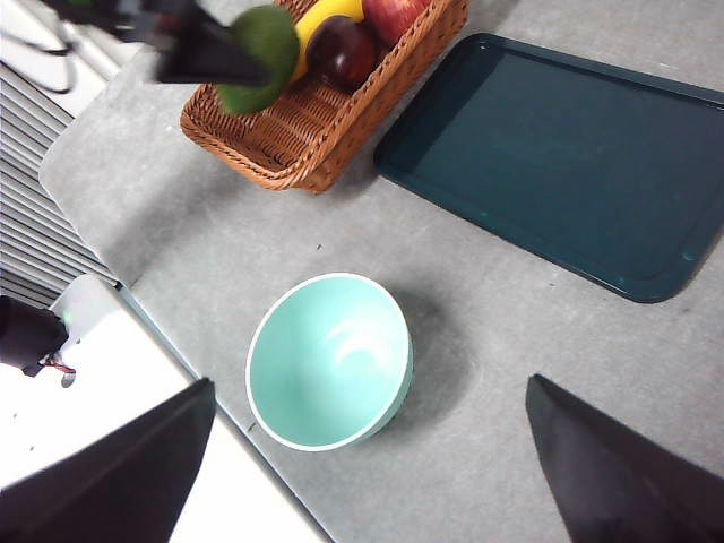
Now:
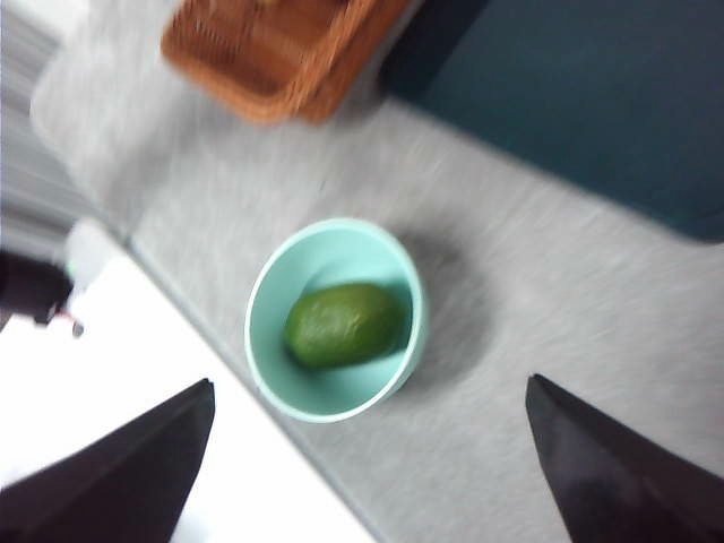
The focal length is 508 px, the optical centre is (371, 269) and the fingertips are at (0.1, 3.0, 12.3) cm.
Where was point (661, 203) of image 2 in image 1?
[606, 269]
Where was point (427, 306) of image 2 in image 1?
[412, 350]
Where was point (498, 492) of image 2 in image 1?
[471, 524]
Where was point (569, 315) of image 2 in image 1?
[534, 361]
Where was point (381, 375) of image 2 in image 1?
[369, 410]
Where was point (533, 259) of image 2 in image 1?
[503, 314]
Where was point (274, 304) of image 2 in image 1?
[272, 350]
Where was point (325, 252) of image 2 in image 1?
[322, 303]
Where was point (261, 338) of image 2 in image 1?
[259, 379]
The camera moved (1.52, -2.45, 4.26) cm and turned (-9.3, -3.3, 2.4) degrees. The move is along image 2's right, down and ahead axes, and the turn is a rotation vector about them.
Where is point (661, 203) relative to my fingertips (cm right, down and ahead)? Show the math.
Same point in image 1: (606, 269)
Lens distortion: small
Corrected for the turn = (606, 269) rotated by (9.3, 3.3, -2.4) degrees = (645, 174)
Shift in y = 174 - 203 = -29 px
Pixels from centre = 174 - 269 = -95 px
Depth = (focal length * move down - pixels from centre * move ahead) / shift = (508 * (-2.45) - (-95) * 4.26) / (-29) = (-1244.6 - (-404.7)) / (-29) = -839.9 / (-29) = 29.0 cm
Right of the camera: about 16.4 cm
Down from the camera: about -3.8 cm
Offset = (right, down, depth) - fingertips = (16.4, -3.8, 29.0) - (0.1, 3.0, 12.3) = (16.3, -6.8, 16.7) cm
Is that point where the fingertips would close? no
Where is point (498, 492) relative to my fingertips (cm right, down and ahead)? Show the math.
Same point in image 1: (471, 524)
Lens distortion: small
Corrected for the turn = (471, 524) rotated by (9.3, 3.3, -2.4) degrees = (503, 426)
Shift in y = 426 - 492 = -66 px
Pixels from centre = 426 - 269 = 157 px
Depth = (focal length * move down - pixels from centre * move ahead) / shift = (508 * (-2.45) - 157 * 4.26) / (-66) = (-1244.6 - 668.82) / (-66) = -1913.42 / (-66) = 29.0 cm
Right of the camera = (x - centre x) * depth / focal length = (498 - 371) * 29.0 / 508 = 7.2 cm
Down from the camera = (y - centre y) * depth / focal length = (492 - 269) * 29.0 / 508 = 12.7 cm
Offset = (right, down, depth) - fingertips = (7.2, 12.7, 29.0) - (0.1, 3.0, 12.3) = (7.1, 9.7, 16.7) cm
Is that point where the fingertips would close? no
